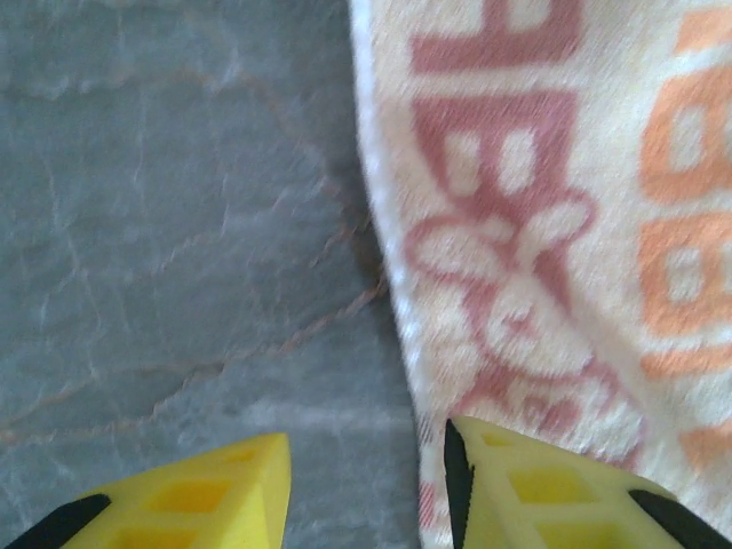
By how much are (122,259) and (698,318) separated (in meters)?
0.167

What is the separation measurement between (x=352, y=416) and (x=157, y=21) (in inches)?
4.69

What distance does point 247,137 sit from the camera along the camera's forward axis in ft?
0.388

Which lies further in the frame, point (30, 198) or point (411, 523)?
point (411, 523)

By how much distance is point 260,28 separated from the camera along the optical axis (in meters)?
0.113

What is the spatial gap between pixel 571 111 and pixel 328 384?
0.333ft

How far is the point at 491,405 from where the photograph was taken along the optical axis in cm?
13.0

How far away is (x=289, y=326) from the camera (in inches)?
5.06

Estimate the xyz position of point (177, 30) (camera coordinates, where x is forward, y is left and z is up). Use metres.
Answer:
(0.112, 0.046, 0.062)

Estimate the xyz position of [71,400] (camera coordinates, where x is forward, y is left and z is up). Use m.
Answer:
(0.130, 0.084, -0.037)

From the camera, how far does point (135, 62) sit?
114 millimetres

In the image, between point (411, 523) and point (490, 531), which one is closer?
point (490, 531)

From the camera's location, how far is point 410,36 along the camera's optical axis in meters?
0.114

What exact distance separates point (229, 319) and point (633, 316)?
0.387 ft

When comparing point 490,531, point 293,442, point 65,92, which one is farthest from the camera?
point 293,442

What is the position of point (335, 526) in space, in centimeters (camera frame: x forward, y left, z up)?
(14.1, 0.8, -7.9)

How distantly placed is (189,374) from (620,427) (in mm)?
128

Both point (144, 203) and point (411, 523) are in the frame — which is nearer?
point (144, 203)

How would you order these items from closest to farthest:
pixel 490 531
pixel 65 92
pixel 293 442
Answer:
pixel 490 531
pixel 65 92
pixel 293 442

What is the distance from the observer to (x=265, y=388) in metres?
0.132

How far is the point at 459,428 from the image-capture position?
8.2 cm

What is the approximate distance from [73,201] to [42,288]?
0.026 meters

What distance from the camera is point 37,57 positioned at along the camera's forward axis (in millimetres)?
112
